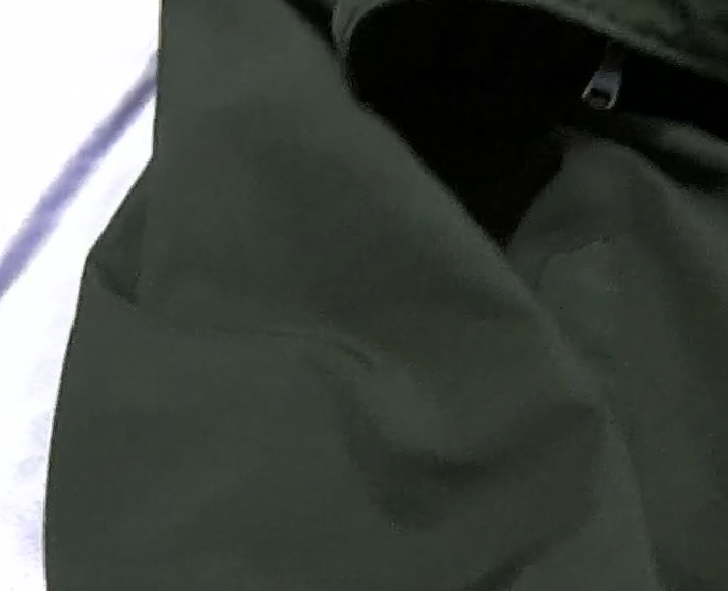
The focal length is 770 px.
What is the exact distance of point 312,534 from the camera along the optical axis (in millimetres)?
159

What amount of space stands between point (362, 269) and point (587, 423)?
69 millimetres

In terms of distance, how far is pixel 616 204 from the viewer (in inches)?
7.57

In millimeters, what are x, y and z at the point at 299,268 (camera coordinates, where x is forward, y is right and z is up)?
(200, -17, 7)

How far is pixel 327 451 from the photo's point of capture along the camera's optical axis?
0.552 ft

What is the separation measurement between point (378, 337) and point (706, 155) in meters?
0.100

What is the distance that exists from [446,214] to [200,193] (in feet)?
0.243

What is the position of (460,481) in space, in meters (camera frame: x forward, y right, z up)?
(0.157, 0.020, -0.039)

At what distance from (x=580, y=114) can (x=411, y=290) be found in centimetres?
7.8

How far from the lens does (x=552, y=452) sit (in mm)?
154

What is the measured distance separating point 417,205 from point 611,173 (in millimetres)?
53

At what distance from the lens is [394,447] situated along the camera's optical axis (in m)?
0.164

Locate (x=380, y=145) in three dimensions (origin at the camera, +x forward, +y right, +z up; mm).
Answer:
(206, 4, 41)

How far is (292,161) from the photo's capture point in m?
0.214

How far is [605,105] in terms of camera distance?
213 mm

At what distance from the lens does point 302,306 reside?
196 millimetres

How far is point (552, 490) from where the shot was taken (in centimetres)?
15.1

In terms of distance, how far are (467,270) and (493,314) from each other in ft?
0.043
